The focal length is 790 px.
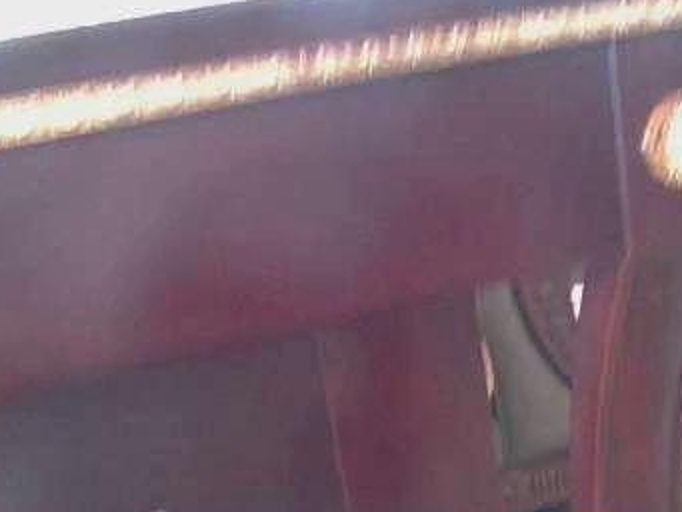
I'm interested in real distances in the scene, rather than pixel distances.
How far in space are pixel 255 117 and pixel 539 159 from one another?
0.469 ft

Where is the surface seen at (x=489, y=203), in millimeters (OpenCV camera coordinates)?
(73, -26, 397)

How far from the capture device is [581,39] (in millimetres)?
391

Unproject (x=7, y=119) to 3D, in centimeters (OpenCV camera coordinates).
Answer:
(-14.1, -5.8, 33.4)

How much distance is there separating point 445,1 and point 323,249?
0.126 meters

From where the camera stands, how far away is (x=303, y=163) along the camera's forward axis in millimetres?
370

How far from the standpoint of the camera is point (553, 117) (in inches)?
15.61

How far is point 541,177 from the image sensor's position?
1.317 feet

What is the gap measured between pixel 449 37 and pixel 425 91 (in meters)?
0.026

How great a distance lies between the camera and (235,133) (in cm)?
36.1

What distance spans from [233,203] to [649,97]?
0.216m

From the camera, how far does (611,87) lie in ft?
1.319

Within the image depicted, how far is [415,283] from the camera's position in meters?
0.396

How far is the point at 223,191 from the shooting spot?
1.201 feet

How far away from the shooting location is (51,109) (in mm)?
338

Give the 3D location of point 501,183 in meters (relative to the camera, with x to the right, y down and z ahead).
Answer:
(0.079, -0.035, 0.397)
